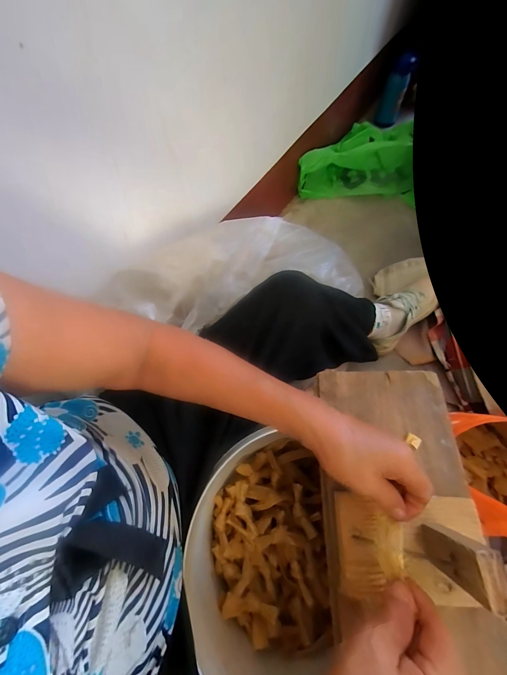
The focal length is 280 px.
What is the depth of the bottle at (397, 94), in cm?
101.7
